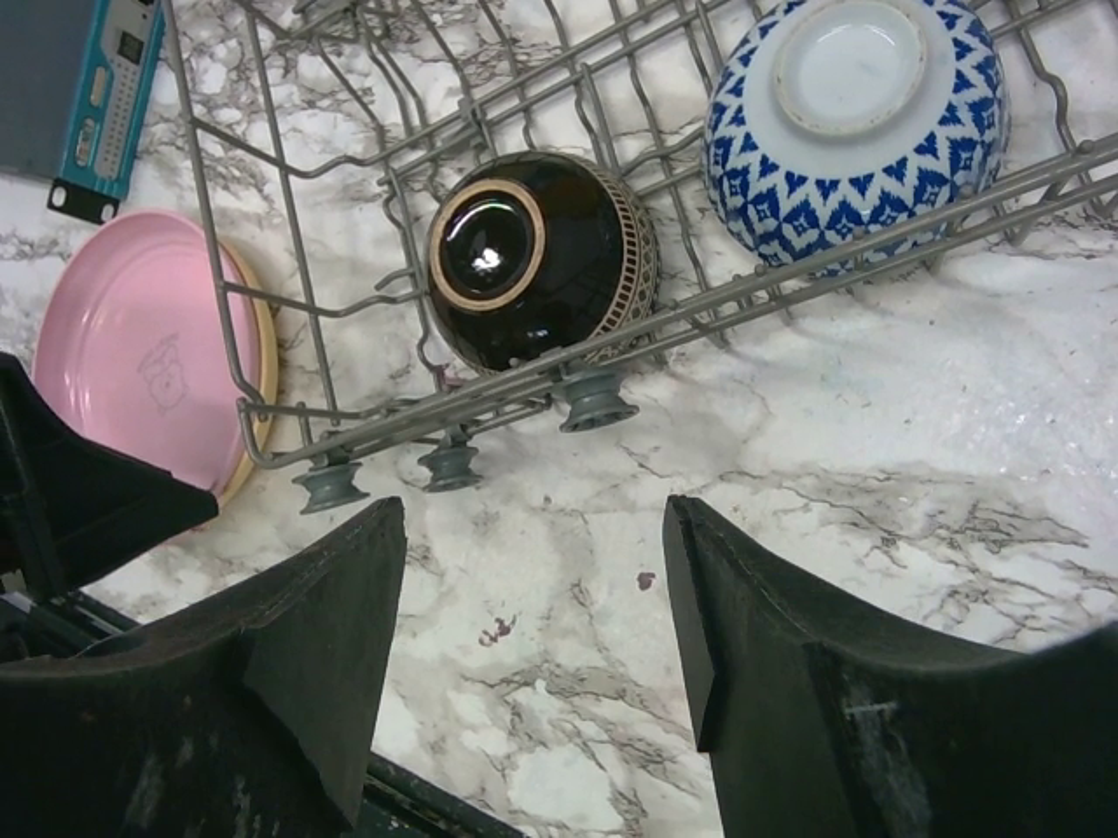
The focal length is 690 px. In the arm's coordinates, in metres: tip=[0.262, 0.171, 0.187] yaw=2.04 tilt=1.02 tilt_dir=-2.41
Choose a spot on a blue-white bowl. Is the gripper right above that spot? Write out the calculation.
Blue-white bowl: at (860, 112)
Spot straight below the gripper: (706, 501)
Error right in the image ≈ 0.072 m
Error up in the image ≈ 0.131 m
Image right, in the arm's axes = (cos(yaw), sin(yaw)) = (cos(2.04), sin(2.04)) = (-0.452, 0.892)
Image up, in the arm's axes = (-sin(yaw), cos(yaw)) = (-0.892, -0.452)
Move = error right × image right + error up × image up = 0.072 × (-0.452, 0.892) + 0.131 × (-0.892, -0.452) = (-0.149, 0.005) m
Target = tip + move = (0.262, 0.171) + (-0.149, 0.005) = (0.113, 0.176) m
Length of the move = √((-0.149)² + 0.005²) = 0.149 m
Lined up (within 0.02 m)? 0.149 ≥ 0.02, so no
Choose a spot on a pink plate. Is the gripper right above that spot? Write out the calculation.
Pink plate: at (130, 357)
Spot straight below the gripper: (706, 501)
Error right in the image ≈ -0.366 m
Error up in the image ≈ 0.095 m
Image right, in the arm's axes = (cos(yaw), sin(yaw)) = (cos(2.04), sin(2.04)) = (-0.452, 0.892)
Image up, in the arm's axes = (-sin(yaw), cos(yaw)) = (-0.892, -0.452)
Move = error right × image right + error up × image up = -0.366 × (-0.452, 0.892) + 0.095 × (-0.892, -0.452) = (0.081, -0.369) m
Target = tip + move = (0.262, 0.171) + (0.081, -0.369) = (0.343, -0.198) m
Length of the move = √(0.081² + (-0.369)²) = 0.378 m
Lined up (within 0.02 m)? 0.378 ≥ 0.02, so no
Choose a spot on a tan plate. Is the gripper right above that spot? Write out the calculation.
Tan plate: at (266, 330)
Spot straight below the gripper: (706, 501)
Error right in the image ≈ -0.238 m
Error up in the image ≈ 0.097 m
Image right, in the arm's axes = (cos(yaw), sin(yaw)) = (cos(2.04), sin(2.04)) = (-0.452, 0.892)
Image up, in the arm's axes = (-sin(yaw), cos(yaw)) = (-0.892, -0.452)
Move = error right × image right + error up × image up = -0.238 × (-0.452, 0.892) + 0.097 × (-0.892, -0.452) = (0.021, -0.256) m
Target = tip + move = (0.262, 0.171) + (0.021, -0.256) = (0.283, -0.085) m
Length of the move = √(0.021² + (-0.256)²) = 0.257 m
Lined up (within 0.02 m)? 0.257 ≥ 0.02, so no
